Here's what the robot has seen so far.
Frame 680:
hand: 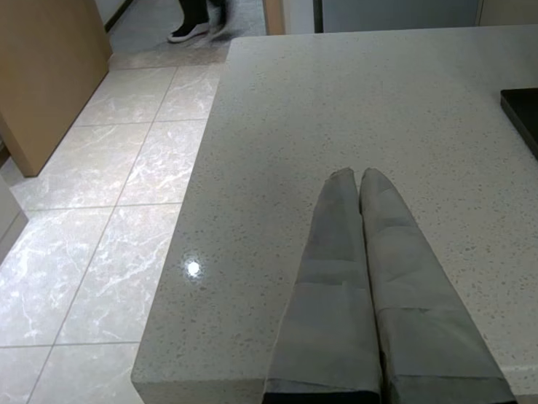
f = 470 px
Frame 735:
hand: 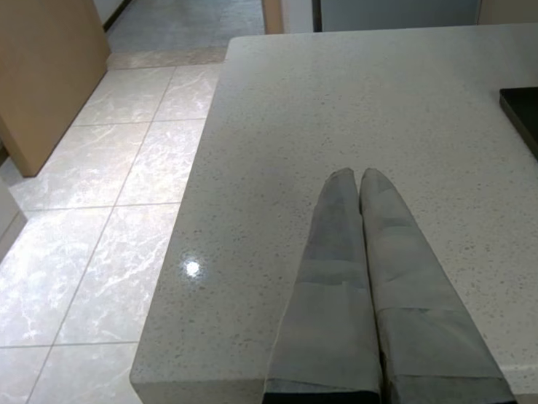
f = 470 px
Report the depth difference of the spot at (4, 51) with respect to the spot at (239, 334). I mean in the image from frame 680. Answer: About 1.59m
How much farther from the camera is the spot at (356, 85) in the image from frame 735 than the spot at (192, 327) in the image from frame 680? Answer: 0.27m
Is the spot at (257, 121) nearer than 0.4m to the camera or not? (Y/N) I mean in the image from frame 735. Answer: N
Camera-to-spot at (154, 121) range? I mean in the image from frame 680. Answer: About 2.43m
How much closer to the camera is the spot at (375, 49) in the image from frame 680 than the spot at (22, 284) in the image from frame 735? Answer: 0.91m
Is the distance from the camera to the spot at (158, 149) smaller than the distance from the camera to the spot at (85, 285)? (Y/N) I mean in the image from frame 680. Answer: N
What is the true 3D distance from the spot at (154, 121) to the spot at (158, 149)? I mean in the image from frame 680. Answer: About 0.27m
